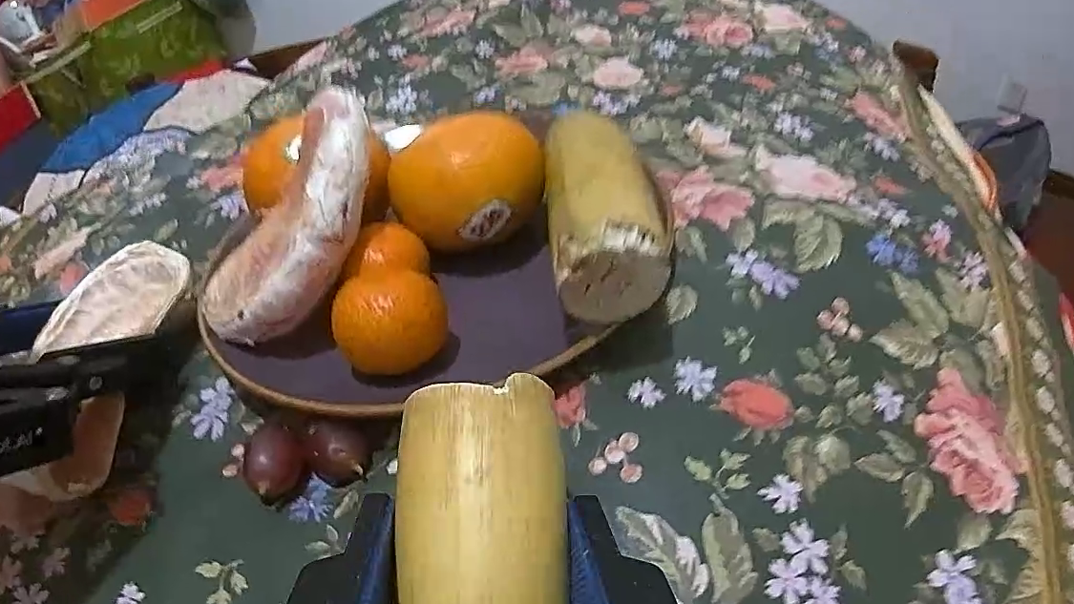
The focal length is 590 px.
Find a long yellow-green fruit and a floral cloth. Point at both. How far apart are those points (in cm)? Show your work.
Long yellow-green fruit: pixel (612, 244), depth ≈ 15.0 cm
Floral cloth: pixel (845, 433), depth ≈ 16.1 cm
Offset across the image ≈ 9.7 cm
Depth offset = 16.1 - 15.0 = 1.1 cm
Total distance = √(offset across the image² + depth offset²) = √(9.7² + 1.1²) = 9.8 cm
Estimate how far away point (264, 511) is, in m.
0.168
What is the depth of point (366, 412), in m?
0.166
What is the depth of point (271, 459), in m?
0.164
